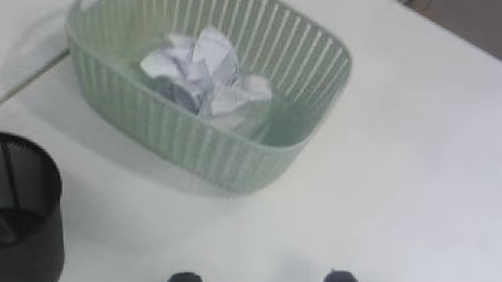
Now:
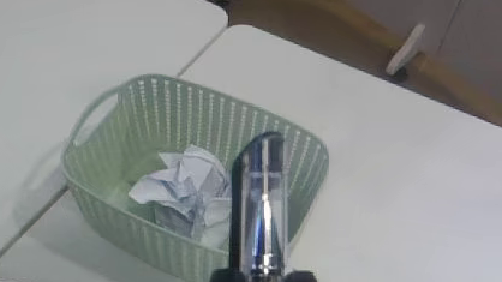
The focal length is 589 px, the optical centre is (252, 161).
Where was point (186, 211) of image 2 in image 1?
[196, 94]
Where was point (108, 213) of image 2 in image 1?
[113, 82]
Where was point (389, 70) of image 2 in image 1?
hidden
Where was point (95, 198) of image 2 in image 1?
[102, 63]
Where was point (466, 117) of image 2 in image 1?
[475, 53]
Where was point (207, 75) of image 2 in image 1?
out of view
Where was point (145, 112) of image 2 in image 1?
out of view
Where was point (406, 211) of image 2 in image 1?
[407, 136]
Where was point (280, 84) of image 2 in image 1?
out of view
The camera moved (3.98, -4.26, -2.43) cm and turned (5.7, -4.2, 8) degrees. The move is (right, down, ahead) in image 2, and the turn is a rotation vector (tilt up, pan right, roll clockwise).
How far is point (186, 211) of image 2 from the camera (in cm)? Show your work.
Same point in image 1: (196, 94)
Lens distortion: small
Without the rotation = (196, 94) rotated by (-5.7, 4.2, -8) degrees = (235, 158)
Shift in y = 158 − 211 = -53 px
Pixels from centre = 158 − 161 = -3 px
Depth = (focal length × move down − pixels from centre × move ahead) ÷ shift = (589 × (-4.26) − (-3) × (-2.43)) ÷ (-53) = (-2509.14 − 7.29) ÷ (-53) = -2516.43 ÷ (-53) = 47.5 cm
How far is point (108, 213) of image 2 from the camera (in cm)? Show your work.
Same point in image 1: (113, 82)
Lens distortion: small
Without the rotation = (113, 82) rotated by (-5.7, 4.2, -8) degrees = (153, 158)
Shift in y = 158 − 213 = -55 px
Pixels from centre = 158 − 161 = -3 px
Depth = (focal length × move down − pixels from centre × move ahead) ÷ shift = (589 × (-4.26) − (-3) × (-2.43)) ÷ (-55) = (-2509.14 − 7.29) ÷ (-55) = -2516.43 ÷ (-55) = 45.8 cm
